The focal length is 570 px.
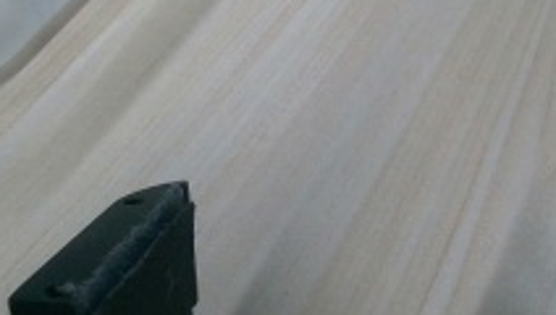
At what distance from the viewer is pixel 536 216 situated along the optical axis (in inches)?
4.93

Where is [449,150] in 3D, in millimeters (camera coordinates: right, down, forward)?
(42, -2, 135)

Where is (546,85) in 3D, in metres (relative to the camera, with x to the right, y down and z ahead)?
(0.071, -0.019, 0.143)

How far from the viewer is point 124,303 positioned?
0.072m

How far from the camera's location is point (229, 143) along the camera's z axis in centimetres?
14.0

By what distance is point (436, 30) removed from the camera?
6.07 inches

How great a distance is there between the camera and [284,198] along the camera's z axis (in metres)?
0.132

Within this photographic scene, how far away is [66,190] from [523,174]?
10.6cm

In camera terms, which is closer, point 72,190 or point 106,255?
point 106,255

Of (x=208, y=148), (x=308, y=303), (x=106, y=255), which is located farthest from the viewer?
(x=208, y=148)

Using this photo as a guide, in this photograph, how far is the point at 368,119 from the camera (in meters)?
0.141

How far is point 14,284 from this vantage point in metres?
0.126

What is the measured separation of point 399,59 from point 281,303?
0.072 meters

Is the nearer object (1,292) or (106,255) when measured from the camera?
(106,255)

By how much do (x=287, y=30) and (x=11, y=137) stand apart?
7.2cm

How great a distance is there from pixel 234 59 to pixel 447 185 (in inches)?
2.52

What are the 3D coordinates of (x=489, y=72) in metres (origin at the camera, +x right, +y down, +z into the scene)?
(0.056, -0.023, 0.146)

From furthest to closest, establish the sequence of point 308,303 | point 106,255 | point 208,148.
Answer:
point 208,148
point 308,303
point 106,255

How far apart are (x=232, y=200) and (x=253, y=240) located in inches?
0.43

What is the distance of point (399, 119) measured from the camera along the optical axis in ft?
0.461

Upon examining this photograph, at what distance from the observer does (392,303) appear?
0.387 ft

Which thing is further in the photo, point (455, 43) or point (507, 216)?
point (455, 43)
